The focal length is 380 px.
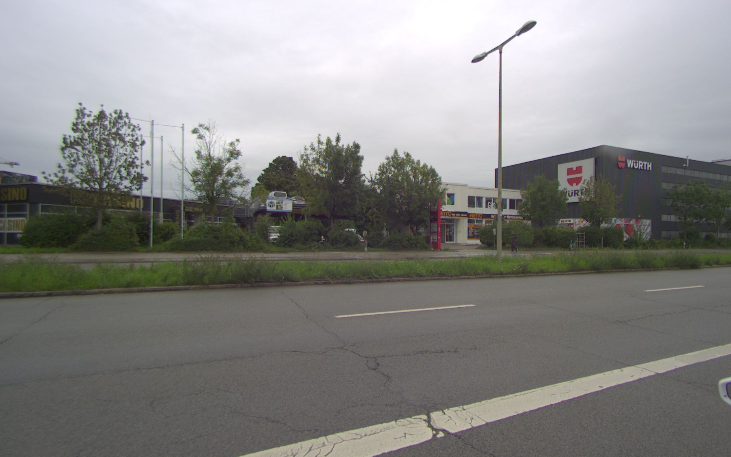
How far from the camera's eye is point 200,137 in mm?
25861

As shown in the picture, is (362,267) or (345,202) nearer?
(362,267)

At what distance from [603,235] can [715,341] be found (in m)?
42.9

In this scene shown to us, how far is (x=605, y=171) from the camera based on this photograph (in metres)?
48.2

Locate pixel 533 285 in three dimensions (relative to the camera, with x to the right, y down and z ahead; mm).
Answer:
(4896, 1597, 11037)

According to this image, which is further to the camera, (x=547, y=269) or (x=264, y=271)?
(x=547, y=269)

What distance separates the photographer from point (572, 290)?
10209 millimetres

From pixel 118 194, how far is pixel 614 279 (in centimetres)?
2580

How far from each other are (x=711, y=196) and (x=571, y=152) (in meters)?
17.5

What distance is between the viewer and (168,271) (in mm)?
9428

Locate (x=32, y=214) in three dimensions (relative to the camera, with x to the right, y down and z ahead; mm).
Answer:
(-19666, -791, 22660)

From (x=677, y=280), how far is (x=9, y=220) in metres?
37.5

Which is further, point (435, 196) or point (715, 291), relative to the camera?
point (435, 196)

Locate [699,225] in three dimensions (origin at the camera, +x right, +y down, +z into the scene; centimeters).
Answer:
(5075, -50, 5753)

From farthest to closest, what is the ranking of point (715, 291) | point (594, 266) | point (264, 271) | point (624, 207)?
point (624, 207), point (594, 266), point (715, 291), point (264, 271)

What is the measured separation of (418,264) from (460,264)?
1410mm

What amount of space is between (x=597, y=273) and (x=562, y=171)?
4321cm

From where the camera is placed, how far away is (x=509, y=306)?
26.1ft

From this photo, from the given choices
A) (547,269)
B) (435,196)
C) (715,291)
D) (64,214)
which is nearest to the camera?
(715,291)

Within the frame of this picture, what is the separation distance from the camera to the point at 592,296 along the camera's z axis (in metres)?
9.32

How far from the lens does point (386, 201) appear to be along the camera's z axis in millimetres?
31767

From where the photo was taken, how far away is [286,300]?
786 centimetres

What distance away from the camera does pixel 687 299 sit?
9.35 meters
